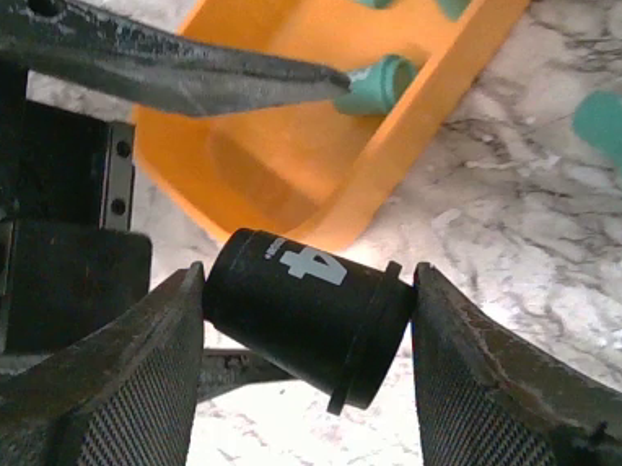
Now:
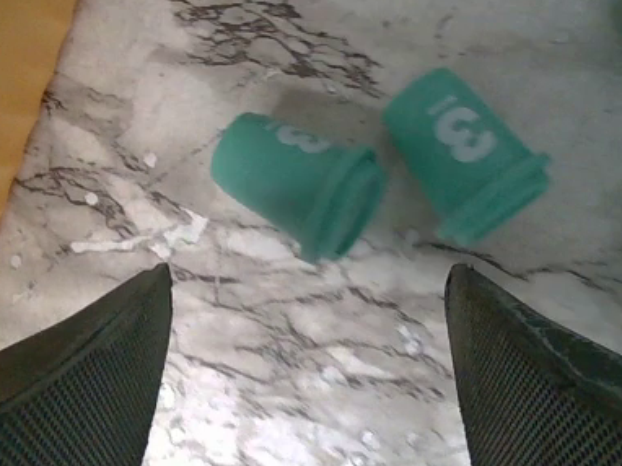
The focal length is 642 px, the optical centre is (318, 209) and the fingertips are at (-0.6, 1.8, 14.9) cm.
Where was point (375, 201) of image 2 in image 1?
out of view
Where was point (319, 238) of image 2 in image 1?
out of view
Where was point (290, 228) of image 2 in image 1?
[613, 159]
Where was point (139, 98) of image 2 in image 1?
[531, 86]
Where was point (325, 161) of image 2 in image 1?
out of view
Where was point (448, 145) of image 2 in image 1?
out of view
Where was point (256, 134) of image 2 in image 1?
[603, 101]
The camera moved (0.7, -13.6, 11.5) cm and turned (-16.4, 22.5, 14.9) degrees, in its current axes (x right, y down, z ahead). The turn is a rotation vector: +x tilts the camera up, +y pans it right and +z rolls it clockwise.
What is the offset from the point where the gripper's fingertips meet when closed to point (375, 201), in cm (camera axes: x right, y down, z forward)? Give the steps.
In image 1: out of view, so can't triangulate
Depth by eye ≈ 18.9 cm
Right of the camera = (x − centre x) × depth ÷ focal length = (375 − 318) × 18.9 ÷ 642 = 1.7 cm
Down from the camera = (y − centre y) × depth ÷ focal length = (201 − 209) × 18.9 ÷ 642 = -0.2 cm
Offset = (right, down, depth) − fingertips = (1.7, -0.2, 18.9) − (-0.6, 1.8, 14.9) = (2.3, -2.0, 4.0) cm
Between the fingers? no
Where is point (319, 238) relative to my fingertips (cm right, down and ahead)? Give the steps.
In image 1: out of view, so can't triangulate
Depth by eye ≈ 17.0 cm
Right of the camera = (x − centre x) × depth ÷ focal length = (319 − 318) × 17.0 ÷ 642 = 0.0 cm
Down from the camera = (y − centre y) × depth ÷ focal length = (238 − 209) × 17.0 ÷ 642 = 0.8 cm
Offset = (right, down, depth) − fingertips = (0.0, 0.8, 17.0) − (-0.6, 1.8, 14.9) = (0.6, -1.0, 2.1) cm
Between the fingers? no
